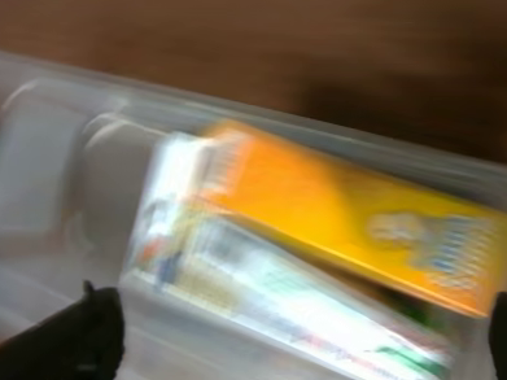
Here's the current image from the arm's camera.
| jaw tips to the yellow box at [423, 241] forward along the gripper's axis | 6.9 cm |
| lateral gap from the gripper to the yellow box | 4.6 cm right |
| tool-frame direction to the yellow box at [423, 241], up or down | down |
